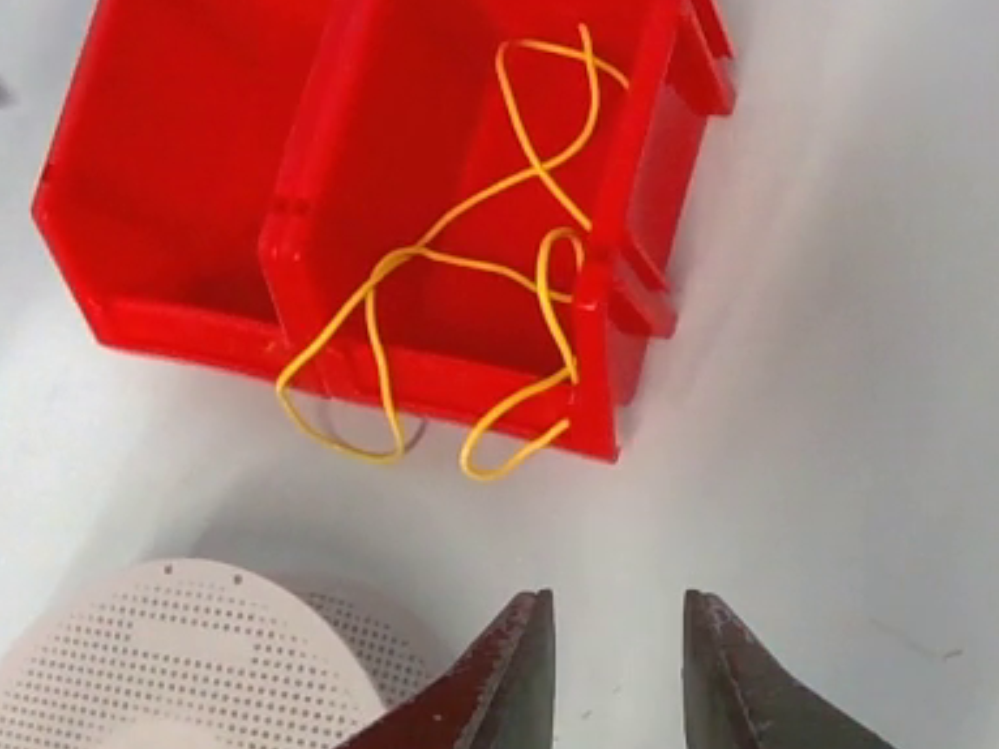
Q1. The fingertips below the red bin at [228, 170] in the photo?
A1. Yes.

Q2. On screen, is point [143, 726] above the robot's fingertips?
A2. No.

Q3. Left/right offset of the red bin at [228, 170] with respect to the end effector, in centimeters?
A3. Left 17.7 cm.

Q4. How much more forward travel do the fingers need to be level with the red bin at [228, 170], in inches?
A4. About 12.6 in.

